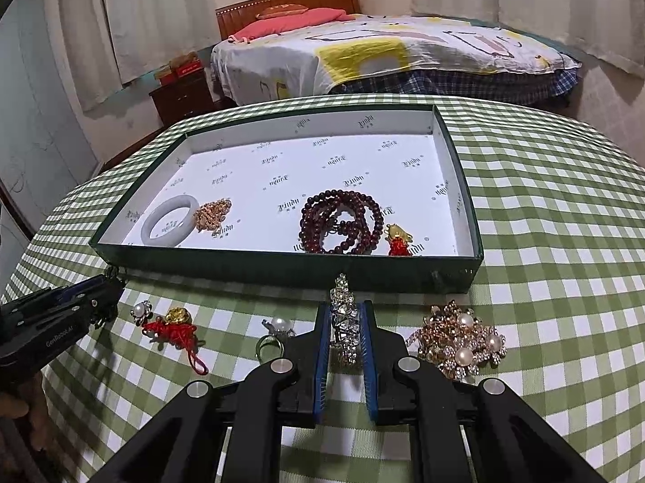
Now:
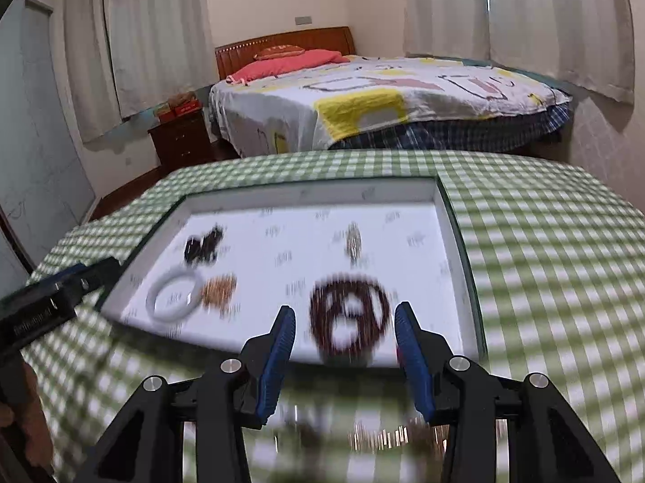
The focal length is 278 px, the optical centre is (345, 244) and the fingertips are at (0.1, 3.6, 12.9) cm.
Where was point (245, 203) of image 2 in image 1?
[244, 139]
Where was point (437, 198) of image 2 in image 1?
[435, 128]
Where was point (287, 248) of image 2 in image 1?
[283, 173]
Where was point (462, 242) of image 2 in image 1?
[460, 165]
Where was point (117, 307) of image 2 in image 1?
[113, 240]
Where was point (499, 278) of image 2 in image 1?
[498, 204]
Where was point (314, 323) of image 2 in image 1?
[304, 231]
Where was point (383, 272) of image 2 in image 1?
[377, 191]
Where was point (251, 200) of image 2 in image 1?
[250, 134]
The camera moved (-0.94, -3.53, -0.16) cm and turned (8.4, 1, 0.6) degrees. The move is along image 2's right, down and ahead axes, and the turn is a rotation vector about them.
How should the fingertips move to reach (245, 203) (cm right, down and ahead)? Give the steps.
Match in image 1: (244, 139)
Lens distortion: too large to triangulate
Estimated depth ≈ 33.2 cm
Right of the camera ≈ -12.7 cm
Down from the camera ≈ -5.1 cm
Offset = (right, down, depth) - fingertips = (-12.7, -5.1, 33.2) - (0.1, 3.6, 12.9) = (-12.8, -8.7, 20.3) cm
If I closed now, would that point be between the fingertips? no
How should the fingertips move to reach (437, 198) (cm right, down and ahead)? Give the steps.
Match in image 1: (435, 128)
Lens distortion: too large to triangulate
Estimated depth ≈ 28.0 cm
Right of the camera ≈ 9.8 cm
Down from the camera ≈ -4.8 cm
Offset = (right, down, depth) - fingertips = (9.8, -4.8, 28.0) - (0.1, 3.6, 12.9) = (9.7, -8.4, 15.1) cm
If I closed now, would that point be between the fingertips? no
